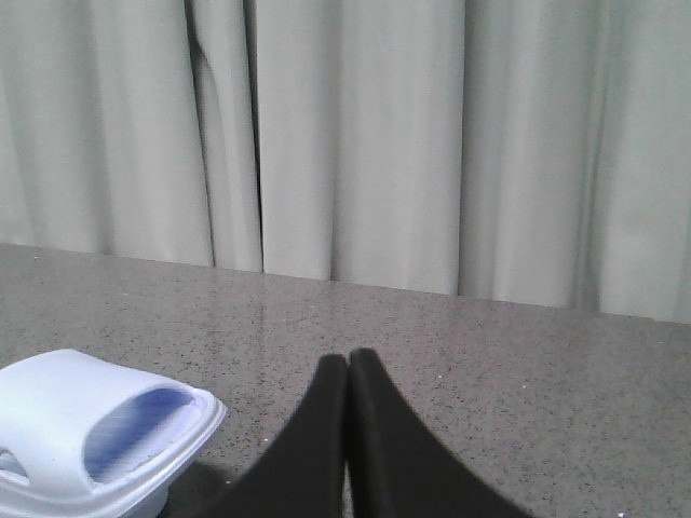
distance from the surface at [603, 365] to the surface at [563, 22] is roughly 358 millimetres
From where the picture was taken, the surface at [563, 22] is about 568 millimetres away.
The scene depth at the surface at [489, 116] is 626 millimetres.
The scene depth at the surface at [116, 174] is 780 millimetres.
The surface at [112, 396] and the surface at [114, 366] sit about 41 millimetres from each other.
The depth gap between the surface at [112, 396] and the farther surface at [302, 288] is 401 millimetres.
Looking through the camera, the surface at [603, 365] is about 511 millimetres away.
